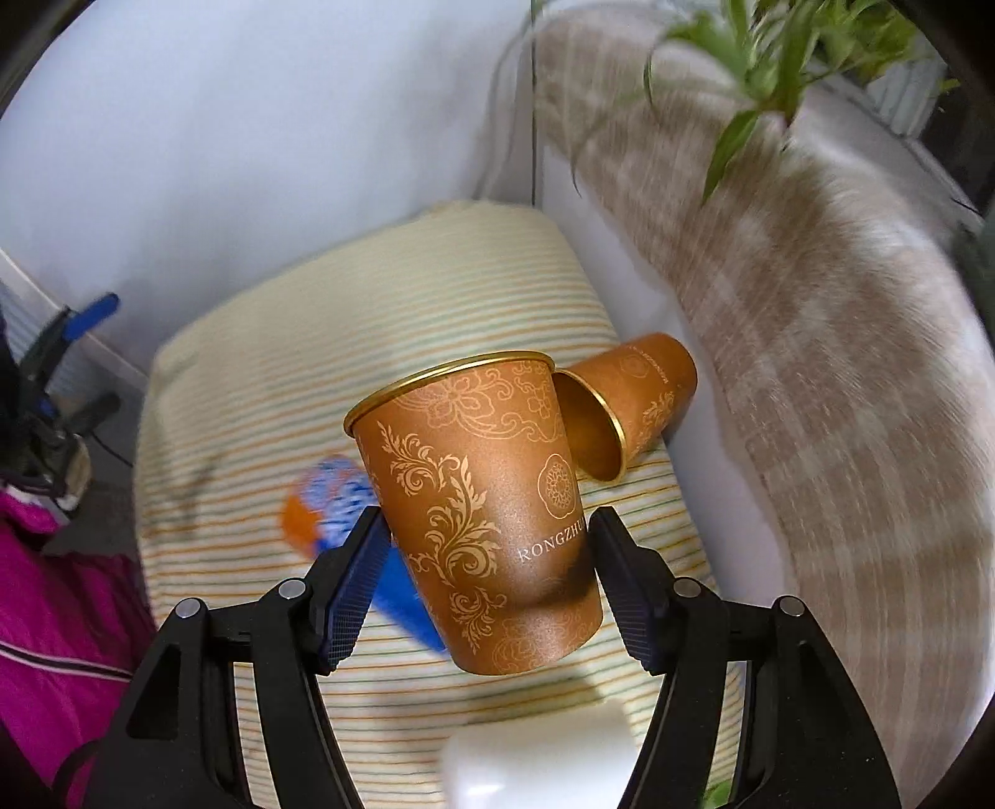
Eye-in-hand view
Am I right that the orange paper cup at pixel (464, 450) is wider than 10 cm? No
